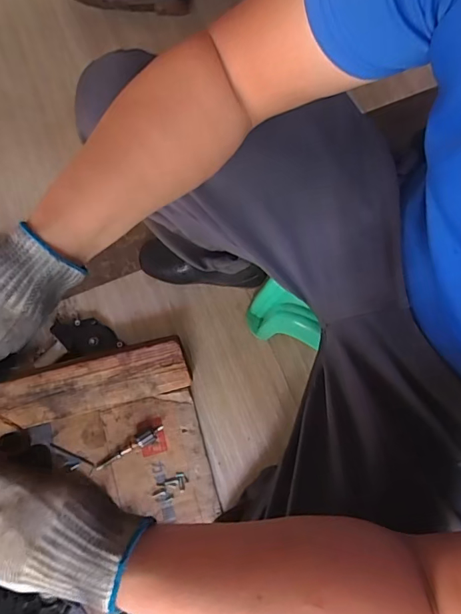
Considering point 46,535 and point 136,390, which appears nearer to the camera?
point 46,535

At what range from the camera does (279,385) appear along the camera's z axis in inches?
31.80

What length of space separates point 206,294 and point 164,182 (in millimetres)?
512

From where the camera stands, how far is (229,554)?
10.92 inches

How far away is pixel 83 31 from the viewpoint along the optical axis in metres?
0.994

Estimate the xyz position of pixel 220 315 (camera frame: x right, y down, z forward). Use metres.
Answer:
(-0.020, 0.016, 0.841)

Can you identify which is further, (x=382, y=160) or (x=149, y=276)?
(x=149, y=276)

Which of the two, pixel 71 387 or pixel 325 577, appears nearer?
pixel 325 577

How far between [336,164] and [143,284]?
0.510 meters

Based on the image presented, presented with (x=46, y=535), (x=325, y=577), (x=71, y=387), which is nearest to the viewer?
(x=46, y=535)

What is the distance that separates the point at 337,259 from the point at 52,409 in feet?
1.848

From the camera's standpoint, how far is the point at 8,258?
0.954 feet

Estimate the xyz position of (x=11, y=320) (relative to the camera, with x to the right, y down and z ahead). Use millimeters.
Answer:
(-145, 9, 285)

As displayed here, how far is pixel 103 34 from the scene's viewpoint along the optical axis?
1.015m

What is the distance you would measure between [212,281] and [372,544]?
56.2 cm

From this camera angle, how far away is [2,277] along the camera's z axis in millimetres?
286

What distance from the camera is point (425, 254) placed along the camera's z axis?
1.280 ft

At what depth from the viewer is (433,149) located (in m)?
0.311

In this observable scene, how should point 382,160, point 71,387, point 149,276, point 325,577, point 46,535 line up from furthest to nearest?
1. point 149,276
2. point 71,387
3. point 382,160
4. point 325,577
5. point 46,535

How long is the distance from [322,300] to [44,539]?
1.163ft

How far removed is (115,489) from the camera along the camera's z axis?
2.510 feet

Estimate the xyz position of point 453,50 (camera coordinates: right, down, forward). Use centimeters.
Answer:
(12.1, -13.9, 23.3)

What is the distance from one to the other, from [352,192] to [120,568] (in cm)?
39.0
